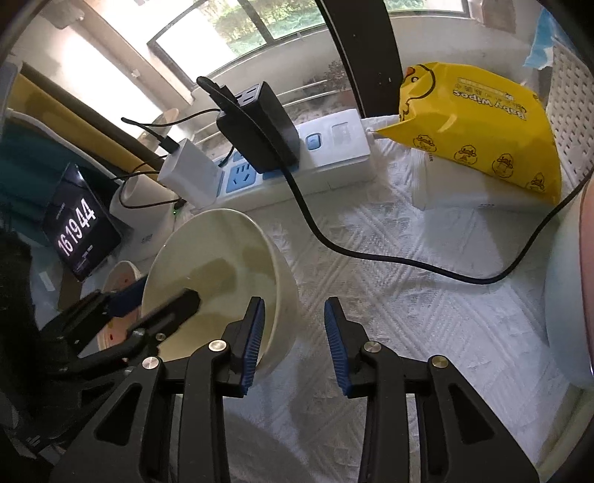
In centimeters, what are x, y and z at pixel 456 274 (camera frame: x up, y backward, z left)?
(-2.0, -11.5, -10.1)

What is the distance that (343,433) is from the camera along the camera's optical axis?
0.359 feet

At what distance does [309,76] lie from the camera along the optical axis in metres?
1.30

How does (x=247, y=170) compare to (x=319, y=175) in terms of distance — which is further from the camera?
(x=247, y=170)

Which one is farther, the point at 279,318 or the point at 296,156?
the point at 296,156

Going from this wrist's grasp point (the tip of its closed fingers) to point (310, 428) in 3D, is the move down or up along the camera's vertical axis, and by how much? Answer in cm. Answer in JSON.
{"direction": "down", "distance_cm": 9.1}

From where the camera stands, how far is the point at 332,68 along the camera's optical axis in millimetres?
1150

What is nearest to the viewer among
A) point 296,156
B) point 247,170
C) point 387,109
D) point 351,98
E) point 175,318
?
point 175,318

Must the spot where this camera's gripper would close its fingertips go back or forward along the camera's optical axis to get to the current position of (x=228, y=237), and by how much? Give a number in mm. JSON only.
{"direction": "forward", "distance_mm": 27}

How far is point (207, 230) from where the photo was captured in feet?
0.51

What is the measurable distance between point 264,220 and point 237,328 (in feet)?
0.41

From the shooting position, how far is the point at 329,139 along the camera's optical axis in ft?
0.58

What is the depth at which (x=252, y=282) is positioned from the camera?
0.17 meters

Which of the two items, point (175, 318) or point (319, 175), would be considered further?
point (319, 175)

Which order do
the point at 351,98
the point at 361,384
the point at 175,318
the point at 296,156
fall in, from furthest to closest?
the point at 351,98
the point at 296,156
the point at 175,318
the point at 361,384

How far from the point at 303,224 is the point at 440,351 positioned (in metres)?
0.14

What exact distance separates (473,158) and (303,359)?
17.5 centimetres

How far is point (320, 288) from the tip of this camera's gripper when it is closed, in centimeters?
3.5

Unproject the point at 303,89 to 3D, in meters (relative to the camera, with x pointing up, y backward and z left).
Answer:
(1.088, -1.365, -0.072)

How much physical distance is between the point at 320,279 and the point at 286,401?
0.307ft

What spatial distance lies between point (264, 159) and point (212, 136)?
1817 millimetres

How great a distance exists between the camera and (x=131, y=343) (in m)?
0.09

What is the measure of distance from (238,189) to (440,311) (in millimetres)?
189

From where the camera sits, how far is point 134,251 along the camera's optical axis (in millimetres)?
286

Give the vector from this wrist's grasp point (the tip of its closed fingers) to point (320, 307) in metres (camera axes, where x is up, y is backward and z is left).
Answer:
(-0.008, -0.025, -0.018)

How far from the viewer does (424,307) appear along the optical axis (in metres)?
0.12

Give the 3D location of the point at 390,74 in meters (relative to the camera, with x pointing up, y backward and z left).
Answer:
(0.209, -0.207, -0.120)
